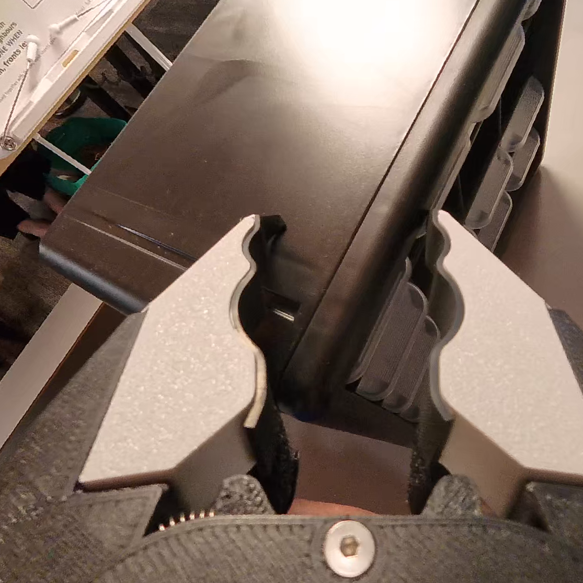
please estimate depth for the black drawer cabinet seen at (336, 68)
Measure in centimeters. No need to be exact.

It's 17 cm away.

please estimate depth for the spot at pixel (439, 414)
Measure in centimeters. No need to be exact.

It's 7 cm away.

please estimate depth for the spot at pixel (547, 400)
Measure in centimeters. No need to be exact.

It's 7 cm away.

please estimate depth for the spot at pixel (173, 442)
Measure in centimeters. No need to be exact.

It's 7 cm away.

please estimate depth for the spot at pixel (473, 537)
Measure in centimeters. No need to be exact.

It's 5 cm away.

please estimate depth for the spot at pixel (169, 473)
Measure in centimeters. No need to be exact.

It's 7 cm away.

